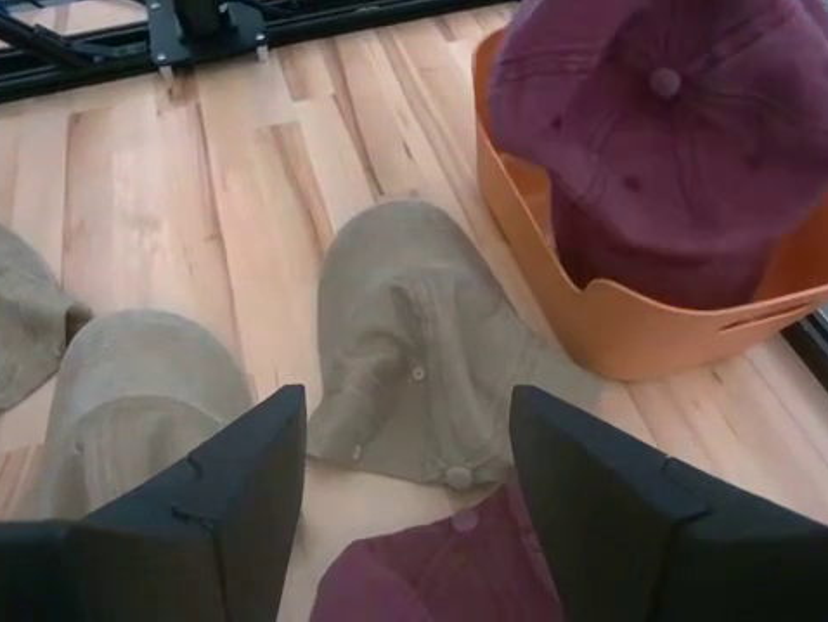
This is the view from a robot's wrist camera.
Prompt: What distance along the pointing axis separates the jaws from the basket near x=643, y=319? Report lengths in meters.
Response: 0.193 m

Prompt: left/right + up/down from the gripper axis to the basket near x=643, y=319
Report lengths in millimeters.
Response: right: 144 mm, down: 56 mm

